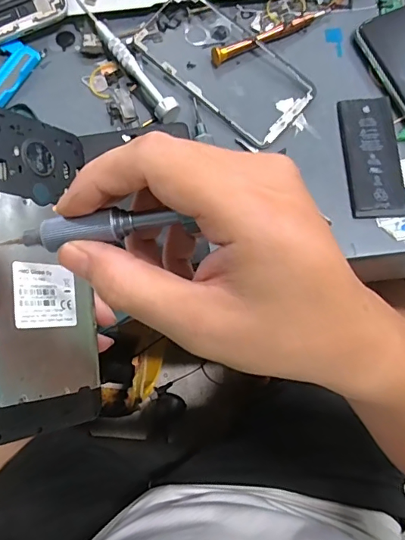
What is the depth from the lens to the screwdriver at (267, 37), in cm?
36.1
